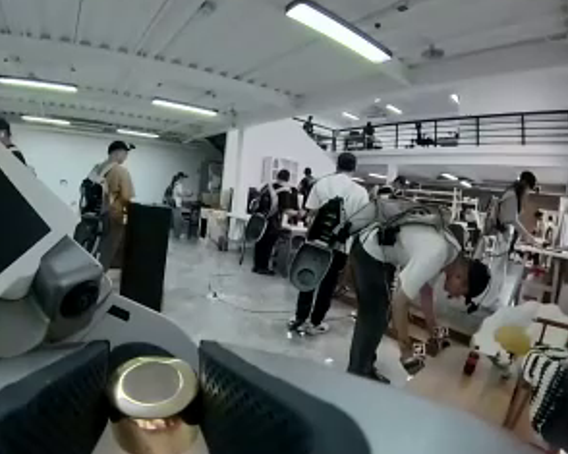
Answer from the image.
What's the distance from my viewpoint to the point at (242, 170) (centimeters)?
486
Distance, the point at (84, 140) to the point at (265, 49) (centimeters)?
338
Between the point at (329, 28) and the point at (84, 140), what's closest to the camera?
point at (329, 28)
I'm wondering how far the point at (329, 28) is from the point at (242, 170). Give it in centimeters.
309
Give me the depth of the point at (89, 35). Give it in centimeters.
230
